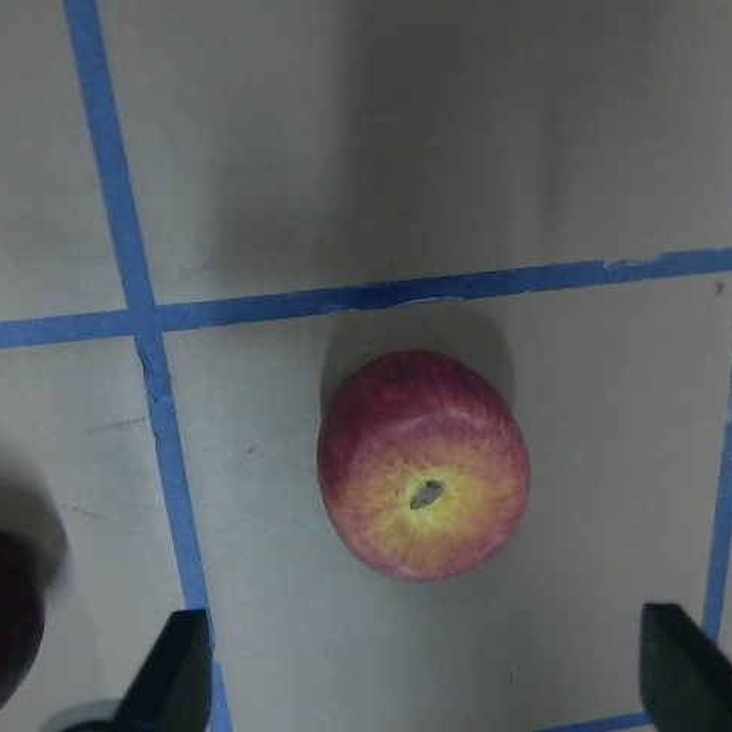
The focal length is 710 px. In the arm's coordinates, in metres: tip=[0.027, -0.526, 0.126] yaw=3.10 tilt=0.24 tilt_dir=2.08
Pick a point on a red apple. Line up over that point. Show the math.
Red apple: at (424, 473)
Where the gripper would land: (378, 485)
Offset right in the picture: about 0.015 m
Offset up in the picture: about 0.003 m
Picture right, in the arm's axes = (cos(yaw), sin(yaw)) = (cos(3.10), sin(3.10)) = (-0.999, 0.042)
Picture up, in the arm's axes = (-sin(yaw), cos(yaw)) = (-0.042, -0.999)
Move = offset right * picture right + offset up * picture up = 0.015 * (-0.999, 0.042) + 0.003 * (-0.042, -0.999) = (-0.015, -0.002) m
Goal = tip + move = (0.027, -0.526) + (-0.015, -0.002) = (0.012, -0.528) m
Length of the move = sqrt((-0.015)^2 + (-0.002)^2) = 0.015 m
Lined up to begin with (within 0.02 m)? 0.015 < 0.02, so yes
